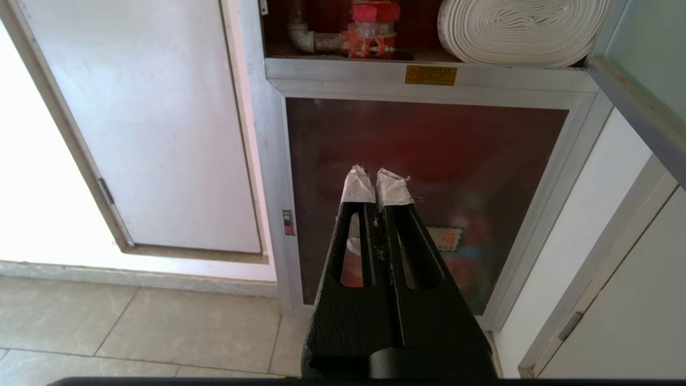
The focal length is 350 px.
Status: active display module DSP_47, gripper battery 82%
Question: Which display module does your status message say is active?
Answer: Display module DSP_47

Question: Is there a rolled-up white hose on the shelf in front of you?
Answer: Yes, a rolled-up white hose is on the shelf.

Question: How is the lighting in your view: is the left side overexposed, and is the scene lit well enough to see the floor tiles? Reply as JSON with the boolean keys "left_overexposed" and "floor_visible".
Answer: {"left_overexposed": true, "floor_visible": true}

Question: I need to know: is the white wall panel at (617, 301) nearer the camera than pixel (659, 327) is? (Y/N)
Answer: N.

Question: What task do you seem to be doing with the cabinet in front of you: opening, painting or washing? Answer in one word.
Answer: Opening

